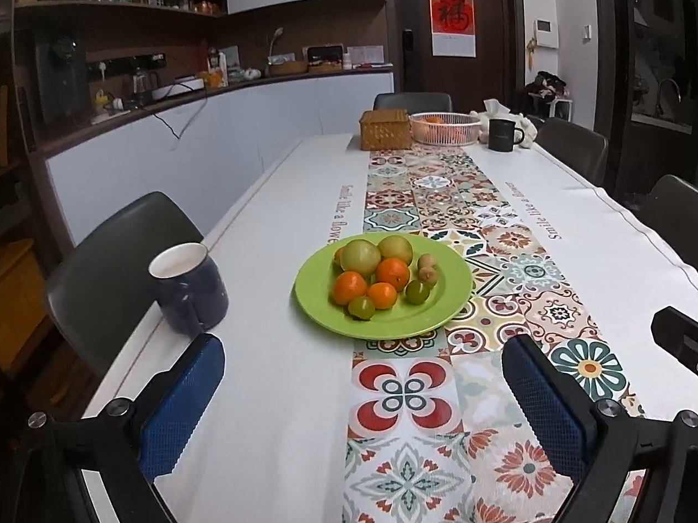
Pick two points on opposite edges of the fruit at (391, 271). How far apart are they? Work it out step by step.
Actual size ≈ 4.2 cm
Edge pixels: (378, 264), (409, 281)
Size in pixels = √((409 − 378)² + (281 − 264)²) = 35 px
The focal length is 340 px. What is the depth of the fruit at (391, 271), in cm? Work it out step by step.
Distance from the camera = focal length × actual size / size in pixels = 340 × 4.2 / 35 = 40.8 cm
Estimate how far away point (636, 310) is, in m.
0.334
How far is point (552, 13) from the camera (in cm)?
176.7
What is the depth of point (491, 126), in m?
0.979
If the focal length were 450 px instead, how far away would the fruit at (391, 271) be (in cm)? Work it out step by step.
Distance from the camera = focal length × actual size / size in pixels = 450 × 4.2 / 35 = 54.0 cm
